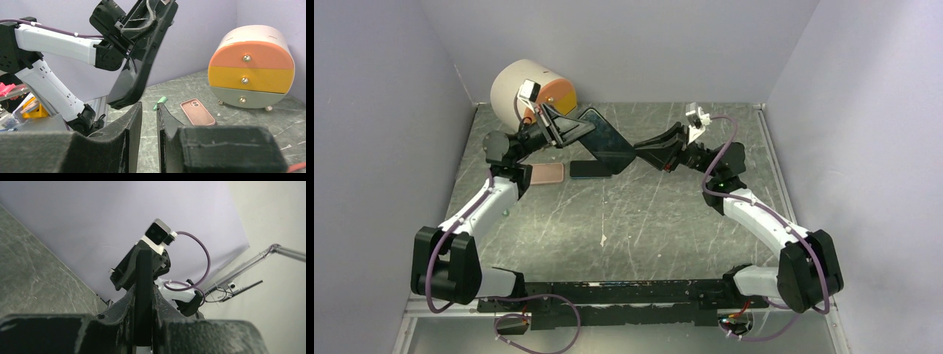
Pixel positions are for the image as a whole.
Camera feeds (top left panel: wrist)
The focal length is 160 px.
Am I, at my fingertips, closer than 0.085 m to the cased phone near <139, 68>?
Yes.
